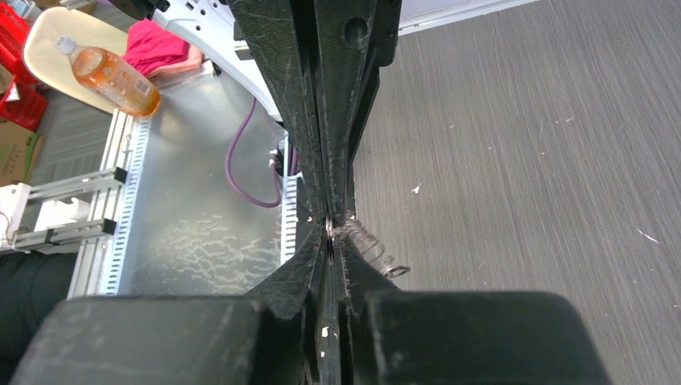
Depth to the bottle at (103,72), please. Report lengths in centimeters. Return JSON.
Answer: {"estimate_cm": 66.9}
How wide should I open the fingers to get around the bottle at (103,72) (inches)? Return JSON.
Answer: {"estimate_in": 3.4}
